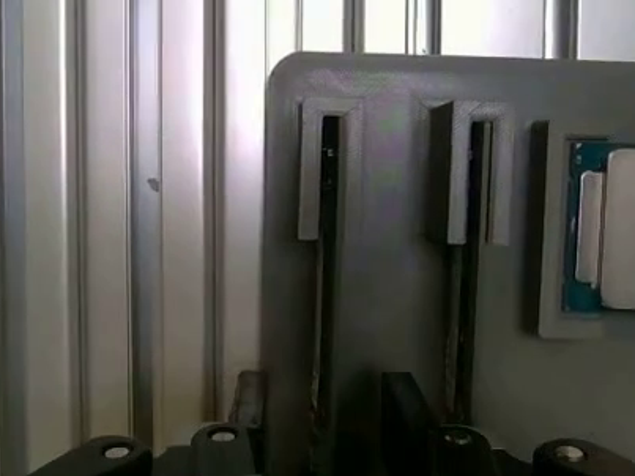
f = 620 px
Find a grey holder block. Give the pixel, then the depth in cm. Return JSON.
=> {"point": [391, 211], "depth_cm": 17}
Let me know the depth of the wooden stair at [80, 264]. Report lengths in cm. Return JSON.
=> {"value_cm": null}
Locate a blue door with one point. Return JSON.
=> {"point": null}
